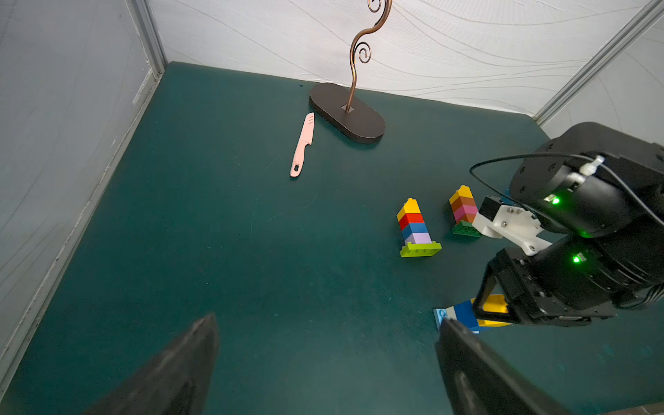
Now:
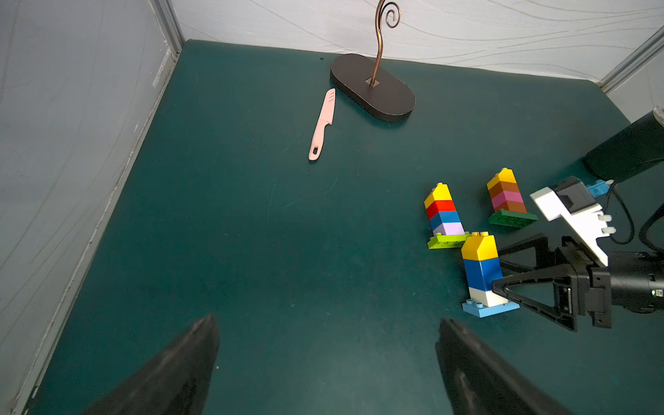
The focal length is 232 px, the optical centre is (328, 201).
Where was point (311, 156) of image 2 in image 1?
[293, 172]
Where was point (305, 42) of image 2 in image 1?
[286, 70]
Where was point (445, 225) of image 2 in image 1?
[415, 235]
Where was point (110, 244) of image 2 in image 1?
[83, 259]
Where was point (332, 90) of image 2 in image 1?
[311, 114]
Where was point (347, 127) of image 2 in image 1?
[325, 147]
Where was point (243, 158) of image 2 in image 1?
[226, 174]
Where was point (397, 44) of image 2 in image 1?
[369, 77]
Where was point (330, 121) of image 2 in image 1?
[310, 142]
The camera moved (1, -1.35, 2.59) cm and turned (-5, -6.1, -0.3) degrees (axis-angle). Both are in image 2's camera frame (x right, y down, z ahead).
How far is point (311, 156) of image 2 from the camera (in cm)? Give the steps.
In image 1: (293, 172)
Lens distortion: small
Corrected for the turn = (293, 172) rotated by (5, 6.1, 0.3) degrees = (318, 151)
Disparity in x = 318 − 311 = 7 px, too small to triangulate
Depth by eye ≈ 42.8 cm
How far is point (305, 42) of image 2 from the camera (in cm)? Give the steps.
In image 1: (286, 70)
Lens distortion: small, but non-square pixels can throw off triangulation
Depth by eye ≈ 57.3 cm
